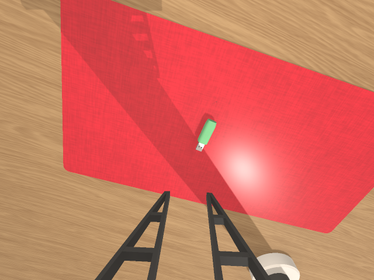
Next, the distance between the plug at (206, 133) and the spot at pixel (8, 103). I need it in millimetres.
256 mm or so.
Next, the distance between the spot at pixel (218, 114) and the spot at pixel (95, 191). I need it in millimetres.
229 mm or so.
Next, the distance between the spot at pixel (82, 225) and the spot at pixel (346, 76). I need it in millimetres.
453 mm or so.
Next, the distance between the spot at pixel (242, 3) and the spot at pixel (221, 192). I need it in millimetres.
239 mm or so.
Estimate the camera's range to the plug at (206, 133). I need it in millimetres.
The camera is 195 mm from the plug at (206, 133).
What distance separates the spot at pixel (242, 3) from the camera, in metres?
Its depth is about 0.156 m.
